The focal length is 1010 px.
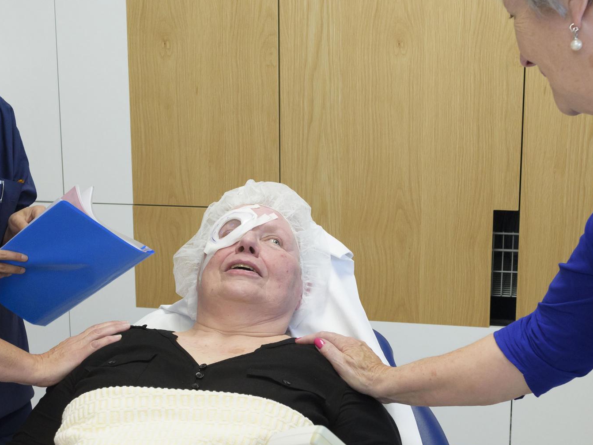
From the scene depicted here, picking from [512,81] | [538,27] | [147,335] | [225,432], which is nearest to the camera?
[538,27]

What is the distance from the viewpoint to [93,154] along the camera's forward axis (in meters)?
2.74

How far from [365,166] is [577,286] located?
1.20m

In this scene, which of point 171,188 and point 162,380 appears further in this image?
point 171,188

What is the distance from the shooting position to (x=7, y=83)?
2770 millimetres

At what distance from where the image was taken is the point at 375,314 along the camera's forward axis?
8.73 feet

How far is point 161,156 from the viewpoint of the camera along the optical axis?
270cm

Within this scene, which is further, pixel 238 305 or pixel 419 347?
pixel 419 347

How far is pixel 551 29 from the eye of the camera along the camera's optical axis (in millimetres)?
1142

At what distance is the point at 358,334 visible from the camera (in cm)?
189

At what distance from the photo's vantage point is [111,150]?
273 centimetres

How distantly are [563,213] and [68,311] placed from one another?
1220 mm

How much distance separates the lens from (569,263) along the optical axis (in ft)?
4.73

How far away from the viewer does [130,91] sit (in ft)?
8.83

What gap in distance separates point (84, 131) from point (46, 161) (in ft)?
0.47

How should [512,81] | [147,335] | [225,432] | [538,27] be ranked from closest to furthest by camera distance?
[538,27] < [225,432] < [147,335] < [512,81]

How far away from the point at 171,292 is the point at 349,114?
69 centimetres

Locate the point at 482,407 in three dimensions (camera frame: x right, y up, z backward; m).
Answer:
(0.47, -0.47, -2.56)

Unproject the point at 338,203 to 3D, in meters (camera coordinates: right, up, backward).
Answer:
(0.11, 0.05, -2.61)

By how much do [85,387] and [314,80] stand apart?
1.16 m

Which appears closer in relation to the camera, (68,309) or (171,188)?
(68,309)

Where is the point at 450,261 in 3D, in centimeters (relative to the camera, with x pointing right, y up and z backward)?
(39, -10, -259)

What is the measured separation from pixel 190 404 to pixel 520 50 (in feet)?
2.46
